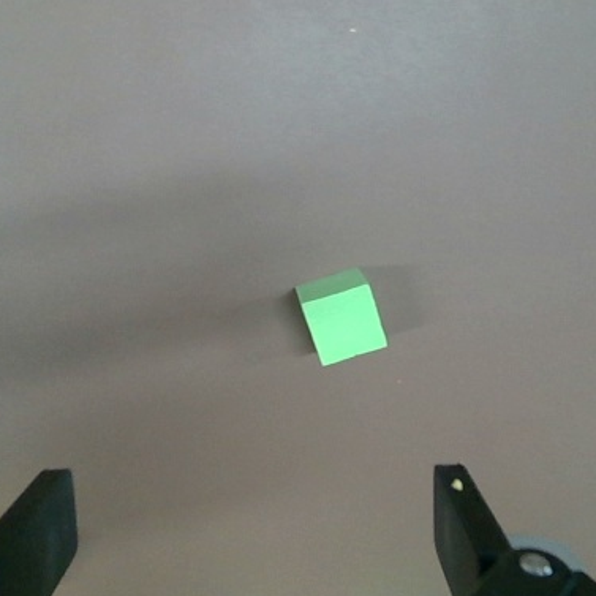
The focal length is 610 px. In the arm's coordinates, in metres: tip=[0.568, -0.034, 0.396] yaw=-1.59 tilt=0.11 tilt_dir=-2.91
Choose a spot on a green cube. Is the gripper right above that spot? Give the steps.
Green cube: at (340, 305)
Spot straight below the gripper: (267, 222)
Offset right in the image ≈ 0.060 m
Offset up in the image ≈ -0.062 m
Image right, in the arm's axes = (cos(yaw), sin(yaw)) = (cos(-1.59), sin(-1.59)) = (-0.019, -1.000)
Image up, in the arm's axes = (-sin(yaw), cos(yaw)) = (1.000, -0.019)
Move = offset right × image right + offset up × image up = 0.060 × (-0.019, -1.000) + (-0.062) × (1.000, -0.019) = (-0.063, -0.059) m
Target = tip + move = (0.568, -0.034) + (-0.063, -0.059) = (0.505, -0.093) m
Distance to move = √((-0.063)² + (-0.059)²) = 0.086 m
Lined up (within 0.02 m)? 0.086 ≥ 0.02, so no
